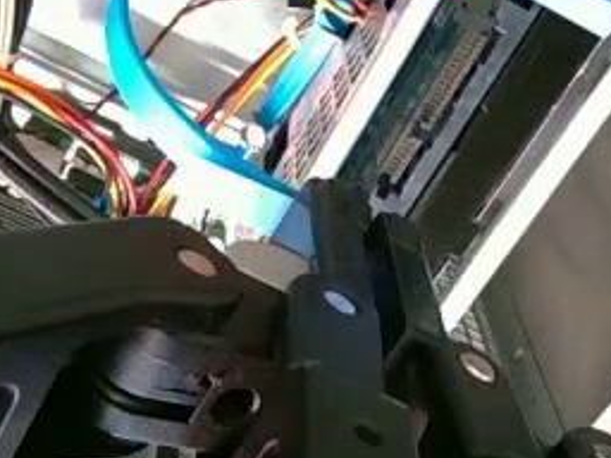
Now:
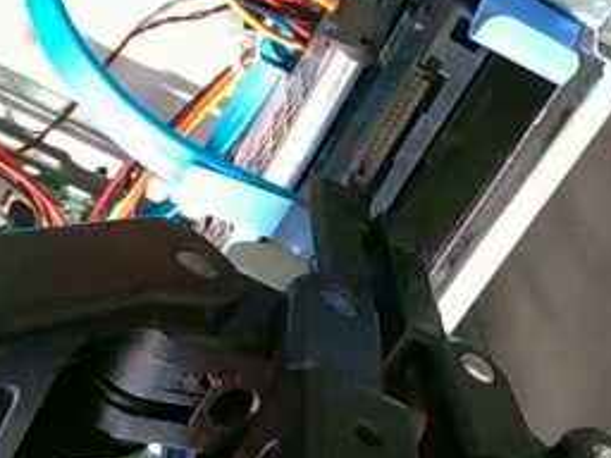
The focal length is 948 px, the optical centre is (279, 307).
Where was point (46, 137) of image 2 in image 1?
[102, 108]
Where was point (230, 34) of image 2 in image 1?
[277, 10]
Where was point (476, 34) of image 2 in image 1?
out of view
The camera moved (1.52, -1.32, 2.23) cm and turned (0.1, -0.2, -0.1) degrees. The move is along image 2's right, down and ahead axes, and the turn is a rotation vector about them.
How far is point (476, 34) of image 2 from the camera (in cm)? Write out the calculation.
Match in image 1: out of view, so can't triangulate
Estimated depth ≈ 14.0 cm
